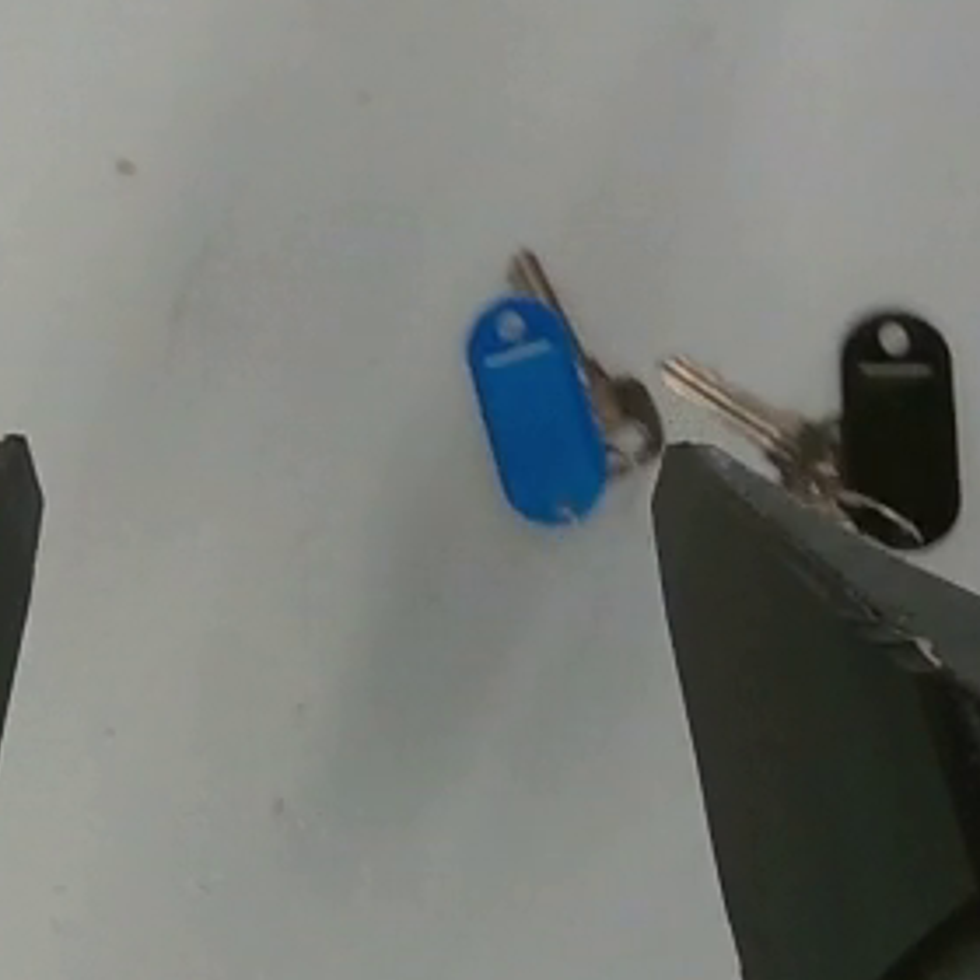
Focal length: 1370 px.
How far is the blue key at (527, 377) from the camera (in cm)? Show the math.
Physical span ≈ 4.9 cm
Edge pixels: (505, 298), (569, 523)
Apparent span = √((569 - 505)² + (523 - 298)²) = 234 px
Depth = focal length × physical span / apparent span = 1370 × 4.9 / 234 = 28.7 cm
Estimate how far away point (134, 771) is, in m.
0.286
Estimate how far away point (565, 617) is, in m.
0.278
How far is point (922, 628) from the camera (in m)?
0.092
